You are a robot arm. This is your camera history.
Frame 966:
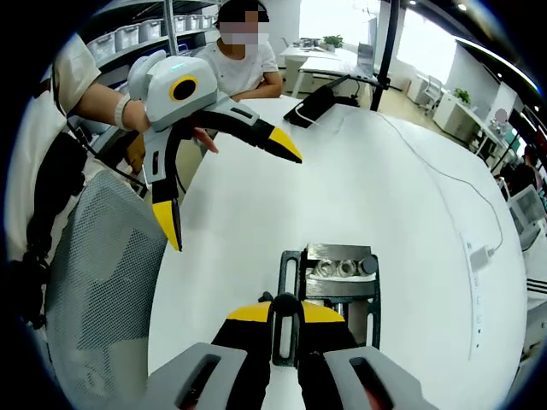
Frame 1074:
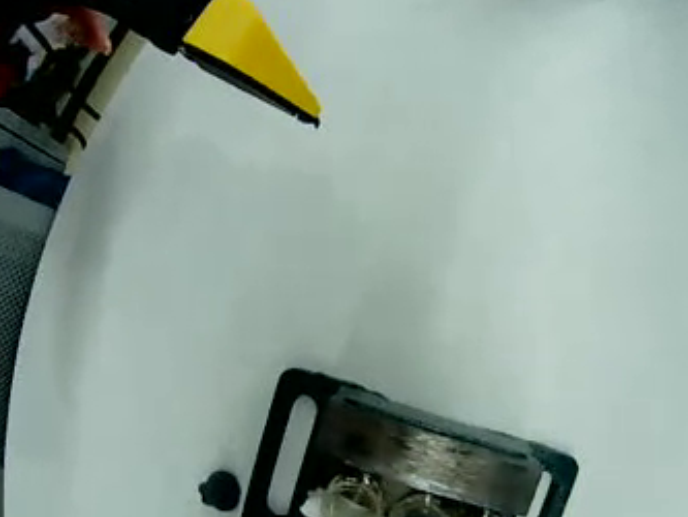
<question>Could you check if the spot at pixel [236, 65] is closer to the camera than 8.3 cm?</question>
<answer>no</answer>
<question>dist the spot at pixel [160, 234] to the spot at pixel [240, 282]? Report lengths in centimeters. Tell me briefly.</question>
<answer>5.6 cm</answer>
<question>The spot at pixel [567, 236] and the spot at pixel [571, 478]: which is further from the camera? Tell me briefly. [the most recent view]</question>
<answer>The spot at pixel [567, 236] is further away.</answer>
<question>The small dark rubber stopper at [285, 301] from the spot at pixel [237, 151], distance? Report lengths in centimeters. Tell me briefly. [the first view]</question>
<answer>The distance is about 32.2 cm.</answer>
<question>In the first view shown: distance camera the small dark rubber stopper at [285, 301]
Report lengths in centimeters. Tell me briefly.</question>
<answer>Somewhere near 11.7 cm.</answer>
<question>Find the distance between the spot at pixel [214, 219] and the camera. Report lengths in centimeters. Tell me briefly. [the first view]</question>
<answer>Close to 26.8 cm.</answer>
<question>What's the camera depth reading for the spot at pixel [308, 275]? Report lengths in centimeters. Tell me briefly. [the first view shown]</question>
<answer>18.4 cm from the camera.</answer>
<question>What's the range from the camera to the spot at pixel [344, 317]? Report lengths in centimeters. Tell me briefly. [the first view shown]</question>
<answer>It's roughly 17.3 cm from the lens.</answer>
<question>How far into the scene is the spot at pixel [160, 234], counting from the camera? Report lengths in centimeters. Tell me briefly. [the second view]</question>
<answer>21.7 cm.</answer>
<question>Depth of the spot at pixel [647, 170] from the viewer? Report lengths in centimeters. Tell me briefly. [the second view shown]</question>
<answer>Approximately 18.5 cm.</answer>
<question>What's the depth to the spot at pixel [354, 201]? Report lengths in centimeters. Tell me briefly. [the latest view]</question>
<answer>It's 20.3 cm away.</answer>
